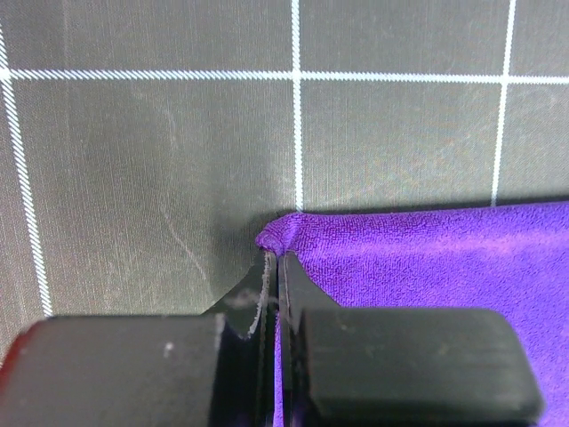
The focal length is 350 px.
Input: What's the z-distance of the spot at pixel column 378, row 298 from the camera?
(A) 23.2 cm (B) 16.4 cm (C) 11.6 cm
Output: B
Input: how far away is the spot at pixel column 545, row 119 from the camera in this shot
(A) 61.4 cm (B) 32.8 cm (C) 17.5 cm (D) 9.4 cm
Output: C
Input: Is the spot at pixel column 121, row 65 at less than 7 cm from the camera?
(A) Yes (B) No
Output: B
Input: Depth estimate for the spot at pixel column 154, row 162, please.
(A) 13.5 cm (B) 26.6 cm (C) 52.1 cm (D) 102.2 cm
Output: A
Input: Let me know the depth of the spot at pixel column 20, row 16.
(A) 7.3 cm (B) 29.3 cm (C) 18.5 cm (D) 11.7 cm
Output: D
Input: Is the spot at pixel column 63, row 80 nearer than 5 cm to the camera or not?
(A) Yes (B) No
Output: B
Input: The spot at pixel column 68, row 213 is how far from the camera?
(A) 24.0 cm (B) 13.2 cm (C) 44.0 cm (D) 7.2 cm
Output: B
